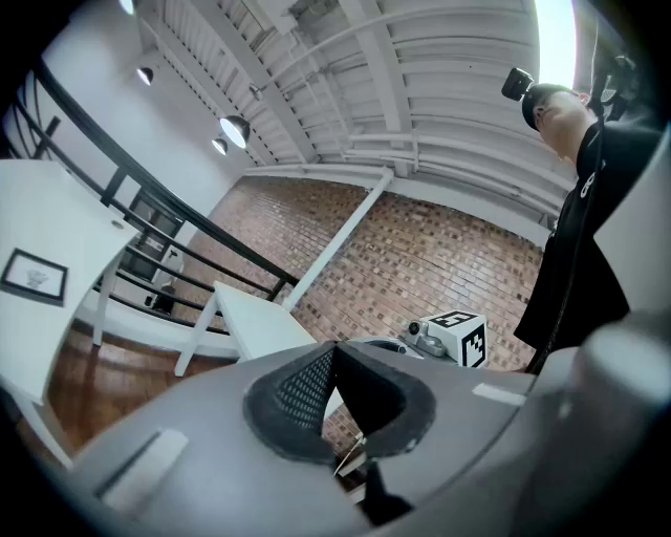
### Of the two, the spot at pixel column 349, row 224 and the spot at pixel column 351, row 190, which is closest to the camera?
the spot at pixel column 349, row 224

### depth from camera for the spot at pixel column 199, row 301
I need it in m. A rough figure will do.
about 2.3 metres

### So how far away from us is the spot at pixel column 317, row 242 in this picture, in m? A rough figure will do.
about 1.8 metres

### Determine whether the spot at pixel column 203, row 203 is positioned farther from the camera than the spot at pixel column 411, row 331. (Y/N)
Y

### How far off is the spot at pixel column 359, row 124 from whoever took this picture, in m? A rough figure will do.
about 1.6 metres

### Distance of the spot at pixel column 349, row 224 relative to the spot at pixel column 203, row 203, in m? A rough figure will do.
about 5.4 metres

